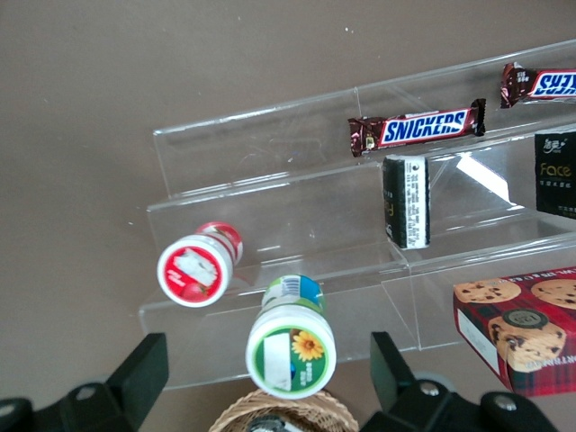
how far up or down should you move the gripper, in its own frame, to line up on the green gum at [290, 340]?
down 2.5 cm
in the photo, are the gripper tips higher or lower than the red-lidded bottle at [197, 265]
lower
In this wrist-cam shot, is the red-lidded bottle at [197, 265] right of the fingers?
no
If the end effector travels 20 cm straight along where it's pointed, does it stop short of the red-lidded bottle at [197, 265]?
no
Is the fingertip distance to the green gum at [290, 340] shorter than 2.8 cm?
no
